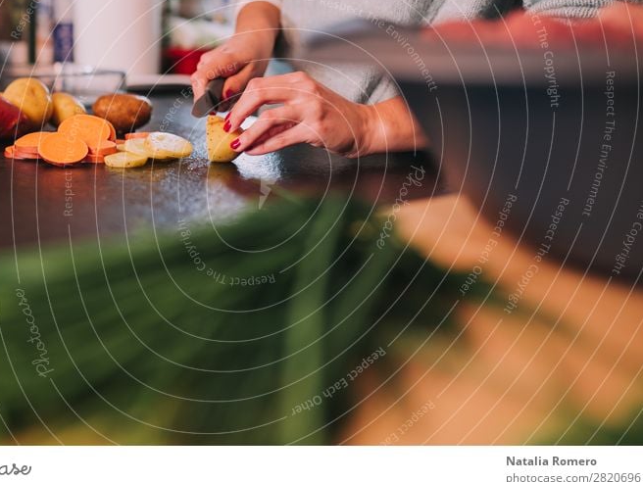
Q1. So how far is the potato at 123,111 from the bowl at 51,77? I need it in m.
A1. 0.12 meters

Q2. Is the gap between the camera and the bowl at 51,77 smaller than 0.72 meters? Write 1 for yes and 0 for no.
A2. 0

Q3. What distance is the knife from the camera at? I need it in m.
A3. 1.55 meters

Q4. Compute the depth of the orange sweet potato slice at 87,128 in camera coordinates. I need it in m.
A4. 1.52 meters

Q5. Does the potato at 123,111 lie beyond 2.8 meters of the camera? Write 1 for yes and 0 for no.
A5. 0

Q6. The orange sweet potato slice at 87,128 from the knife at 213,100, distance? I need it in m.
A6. 0.17 meters

